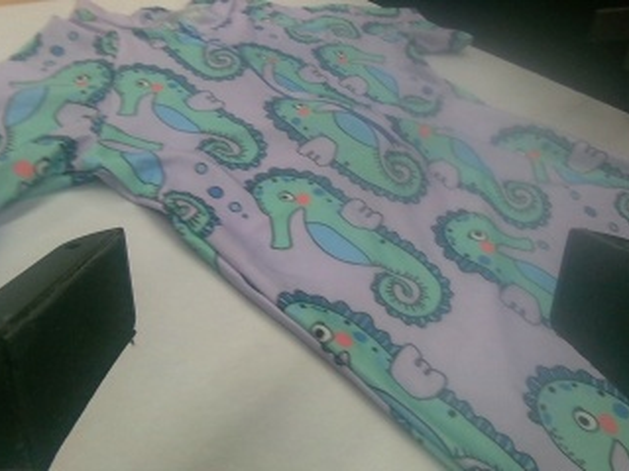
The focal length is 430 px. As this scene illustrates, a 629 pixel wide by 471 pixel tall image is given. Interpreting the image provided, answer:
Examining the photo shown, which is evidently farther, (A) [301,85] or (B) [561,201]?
(A) [301,85]

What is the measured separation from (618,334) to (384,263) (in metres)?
0.137

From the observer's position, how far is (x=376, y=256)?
215mm

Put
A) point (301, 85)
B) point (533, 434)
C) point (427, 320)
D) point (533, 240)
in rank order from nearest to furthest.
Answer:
point (533, 434), point (427, 320), point (533, 240), point (301, 85)

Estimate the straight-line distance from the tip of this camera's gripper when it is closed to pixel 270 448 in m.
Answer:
0.084

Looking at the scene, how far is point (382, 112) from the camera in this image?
1.021 ft

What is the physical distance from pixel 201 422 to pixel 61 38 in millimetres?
282

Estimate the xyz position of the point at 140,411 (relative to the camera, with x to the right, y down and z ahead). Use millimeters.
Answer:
(-61, 62, 146)

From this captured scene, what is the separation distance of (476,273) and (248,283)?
11.7cm

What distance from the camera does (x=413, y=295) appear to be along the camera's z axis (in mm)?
205

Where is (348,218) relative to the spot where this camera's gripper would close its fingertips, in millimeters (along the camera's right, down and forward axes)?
(13, -11, 116)

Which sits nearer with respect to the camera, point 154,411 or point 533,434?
point 154,411

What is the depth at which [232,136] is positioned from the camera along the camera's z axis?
257mm

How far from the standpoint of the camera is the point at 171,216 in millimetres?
198

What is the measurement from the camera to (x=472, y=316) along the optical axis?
0.665ft

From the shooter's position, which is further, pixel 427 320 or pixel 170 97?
pixel 170 97

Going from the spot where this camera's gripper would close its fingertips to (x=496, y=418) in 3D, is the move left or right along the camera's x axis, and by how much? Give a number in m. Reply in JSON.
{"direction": "right", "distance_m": 0.067}

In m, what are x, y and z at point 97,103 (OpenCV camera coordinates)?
(-0.131, -0.080, 0.251)

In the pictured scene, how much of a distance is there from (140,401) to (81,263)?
0.316 feet

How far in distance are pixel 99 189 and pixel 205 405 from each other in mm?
125

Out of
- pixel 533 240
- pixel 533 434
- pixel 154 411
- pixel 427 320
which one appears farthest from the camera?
pixel 533 240

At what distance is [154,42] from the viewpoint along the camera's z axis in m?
0.314

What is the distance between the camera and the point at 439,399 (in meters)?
0.172

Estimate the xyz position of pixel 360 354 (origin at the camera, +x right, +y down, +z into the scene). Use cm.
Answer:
(1.9, 4.8, 17.4)

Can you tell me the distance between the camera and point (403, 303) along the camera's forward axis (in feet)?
0.656

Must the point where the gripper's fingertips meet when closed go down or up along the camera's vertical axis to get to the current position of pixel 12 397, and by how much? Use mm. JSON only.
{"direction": "down", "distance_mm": 20}

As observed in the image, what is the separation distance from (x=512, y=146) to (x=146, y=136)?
25.5 cm
